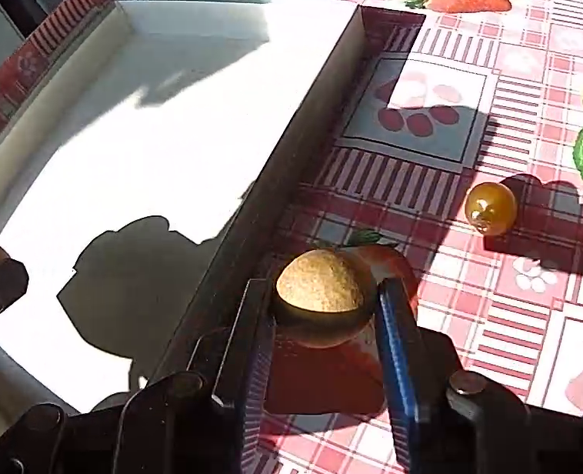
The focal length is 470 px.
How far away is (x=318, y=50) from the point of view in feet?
0.897

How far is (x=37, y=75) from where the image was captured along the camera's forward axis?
32.4cm

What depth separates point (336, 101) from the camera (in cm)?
24.4

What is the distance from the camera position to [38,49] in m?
0.316

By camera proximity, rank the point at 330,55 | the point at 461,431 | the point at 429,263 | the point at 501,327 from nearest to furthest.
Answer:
1. the point at 461,431
2. the point at 501,327
3. the point at 429,263
4. the point at 330,55

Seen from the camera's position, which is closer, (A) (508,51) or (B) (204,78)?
(A) (508,51)

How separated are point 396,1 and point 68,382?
0.996 feet

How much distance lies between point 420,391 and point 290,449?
0.380 ft

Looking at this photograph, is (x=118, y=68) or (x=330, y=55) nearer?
(x=330, y=55)

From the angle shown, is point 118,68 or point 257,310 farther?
point 118,68

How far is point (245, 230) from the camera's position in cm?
19.8

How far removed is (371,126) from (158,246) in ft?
0.412

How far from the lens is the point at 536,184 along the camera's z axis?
0.196 m

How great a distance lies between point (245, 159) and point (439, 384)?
18.8 cm

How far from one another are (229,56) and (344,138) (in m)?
0.112

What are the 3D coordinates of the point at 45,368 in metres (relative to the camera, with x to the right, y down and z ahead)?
(-0.129, 0.072, 0.219)

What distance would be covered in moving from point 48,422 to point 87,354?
0.162 metres

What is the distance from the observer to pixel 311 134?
230mm

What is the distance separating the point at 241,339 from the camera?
9.5 cm

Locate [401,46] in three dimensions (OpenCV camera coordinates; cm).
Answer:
(6.5, -11.2, 26.0)

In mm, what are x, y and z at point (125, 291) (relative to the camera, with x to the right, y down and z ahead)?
(-83, 29, 228)

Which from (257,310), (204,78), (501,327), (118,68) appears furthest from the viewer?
(118,68)

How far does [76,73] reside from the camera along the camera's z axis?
1.042ft
